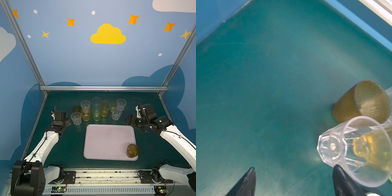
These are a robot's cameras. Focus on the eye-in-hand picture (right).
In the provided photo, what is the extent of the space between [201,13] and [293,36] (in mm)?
197

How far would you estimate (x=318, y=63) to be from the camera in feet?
0.92

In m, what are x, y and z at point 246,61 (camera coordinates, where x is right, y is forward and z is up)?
(-0.100, 0.235, 0.070)

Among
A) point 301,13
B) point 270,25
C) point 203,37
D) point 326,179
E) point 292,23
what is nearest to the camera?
point 326,179

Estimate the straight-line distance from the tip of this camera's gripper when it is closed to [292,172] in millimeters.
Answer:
117

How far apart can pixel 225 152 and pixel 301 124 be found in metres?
0.14

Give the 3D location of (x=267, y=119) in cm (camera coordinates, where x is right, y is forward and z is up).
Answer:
(-5.0, 20.6, -4.0)

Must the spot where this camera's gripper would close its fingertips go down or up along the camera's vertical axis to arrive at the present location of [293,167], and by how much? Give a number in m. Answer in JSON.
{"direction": "down", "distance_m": 0.059}

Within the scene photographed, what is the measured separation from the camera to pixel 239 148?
18.0 centimetres

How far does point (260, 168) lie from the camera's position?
0.580ft

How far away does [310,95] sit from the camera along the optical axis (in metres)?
0.24

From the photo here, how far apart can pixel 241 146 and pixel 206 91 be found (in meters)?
0.11

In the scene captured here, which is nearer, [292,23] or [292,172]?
[292,172]

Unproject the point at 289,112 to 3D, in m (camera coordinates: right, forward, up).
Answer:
(-0.010, 0.221, -0.028)

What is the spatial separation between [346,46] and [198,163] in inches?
16.19

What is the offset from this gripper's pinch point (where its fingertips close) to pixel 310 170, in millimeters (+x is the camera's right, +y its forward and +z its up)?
(32, 106, -67)

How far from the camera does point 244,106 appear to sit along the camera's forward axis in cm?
20.4

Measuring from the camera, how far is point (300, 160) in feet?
0.64

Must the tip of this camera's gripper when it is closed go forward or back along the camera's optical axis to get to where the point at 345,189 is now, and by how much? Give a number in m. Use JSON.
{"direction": "back", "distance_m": 0.023}

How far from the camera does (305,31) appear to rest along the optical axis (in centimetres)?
30.6

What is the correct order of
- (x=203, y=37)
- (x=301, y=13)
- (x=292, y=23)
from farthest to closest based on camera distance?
(x=301, y=13), (x=292, y=23), (x=203, y=37)

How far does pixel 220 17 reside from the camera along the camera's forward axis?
25.5 centimetres

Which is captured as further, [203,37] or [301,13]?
[301,13]

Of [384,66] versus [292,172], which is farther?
[384,66]

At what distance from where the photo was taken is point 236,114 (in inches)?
7.71

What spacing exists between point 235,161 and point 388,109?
0.27 metres

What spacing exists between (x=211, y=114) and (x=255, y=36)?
182mm
